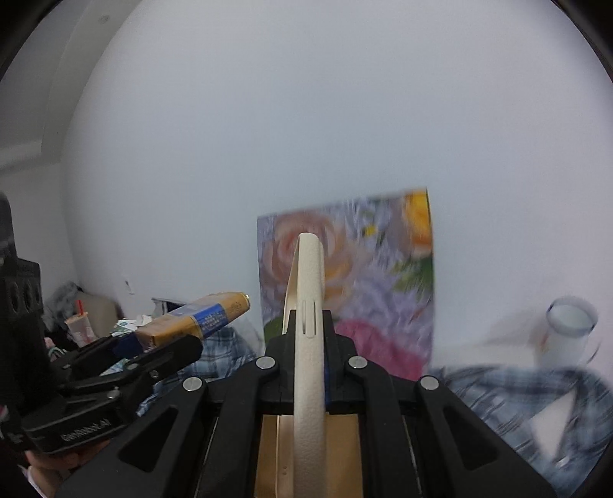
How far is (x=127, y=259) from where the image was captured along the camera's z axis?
0.78 metres

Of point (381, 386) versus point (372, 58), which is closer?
point (381, 386)

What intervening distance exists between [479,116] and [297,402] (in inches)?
17.20

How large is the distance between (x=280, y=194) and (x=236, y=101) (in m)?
0.24

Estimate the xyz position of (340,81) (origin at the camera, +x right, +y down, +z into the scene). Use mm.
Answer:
(61, -305, 327)

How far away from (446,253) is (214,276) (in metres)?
0.52

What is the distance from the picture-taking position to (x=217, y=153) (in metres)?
0.46

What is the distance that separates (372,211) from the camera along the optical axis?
0.33 meters

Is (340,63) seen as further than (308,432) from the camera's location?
Yes

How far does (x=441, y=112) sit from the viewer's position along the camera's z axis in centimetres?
28.0

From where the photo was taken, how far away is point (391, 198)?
31.2 centimetres

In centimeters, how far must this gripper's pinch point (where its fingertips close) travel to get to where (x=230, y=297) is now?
7.6

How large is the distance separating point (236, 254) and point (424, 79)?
51.5 cm

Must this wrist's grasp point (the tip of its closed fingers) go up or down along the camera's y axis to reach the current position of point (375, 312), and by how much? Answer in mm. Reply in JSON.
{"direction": "down", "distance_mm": 46}

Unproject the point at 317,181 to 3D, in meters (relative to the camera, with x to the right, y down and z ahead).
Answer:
(0.020, -0.130, 0.395)

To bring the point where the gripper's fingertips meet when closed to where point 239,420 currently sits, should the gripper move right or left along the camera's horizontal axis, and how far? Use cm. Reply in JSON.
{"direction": "left", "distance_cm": 2.0}

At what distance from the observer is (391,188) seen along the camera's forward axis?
1.150ft

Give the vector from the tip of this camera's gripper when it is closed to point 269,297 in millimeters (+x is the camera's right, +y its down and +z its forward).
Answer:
(-67, 40, 292)

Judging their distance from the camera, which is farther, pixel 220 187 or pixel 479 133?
pixel 220 187

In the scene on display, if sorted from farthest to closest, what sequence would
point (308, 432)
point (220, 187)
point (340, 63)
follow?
1. point (220, 187)
2. point (340, 63)
3. point (308, 432)

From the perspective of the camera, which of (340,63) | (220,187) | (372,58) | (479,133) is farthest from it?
(220,187)

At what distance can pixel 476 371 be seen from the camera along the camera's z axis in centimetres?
25.2

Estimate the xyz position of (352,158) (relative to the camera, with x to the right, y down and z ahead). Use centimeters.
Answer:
(7.7, -16.1, 36.2)

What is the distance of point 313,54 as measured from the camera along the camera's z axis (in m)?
0.33

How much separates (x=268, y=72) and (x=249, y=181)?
0.24 m

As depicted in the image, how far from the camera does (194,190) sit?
517 mm

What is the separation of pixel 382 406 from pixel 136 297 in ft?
3.61
